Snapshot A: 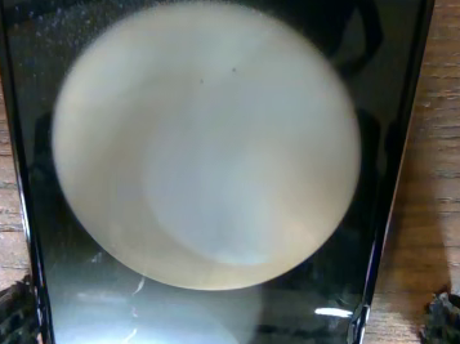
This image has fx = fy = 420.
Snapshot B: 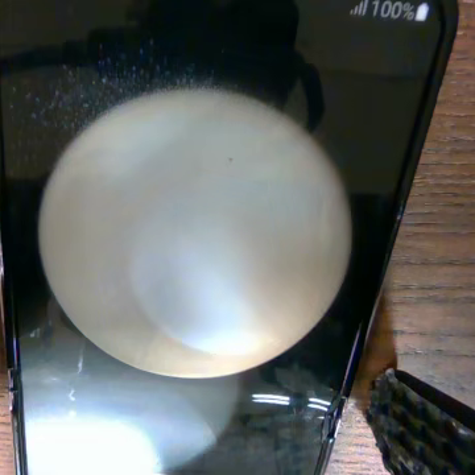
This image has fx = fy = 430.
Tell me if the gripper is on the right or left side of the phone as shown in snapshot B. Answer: Left
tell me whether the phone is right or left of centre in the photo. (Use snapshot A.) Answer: Left
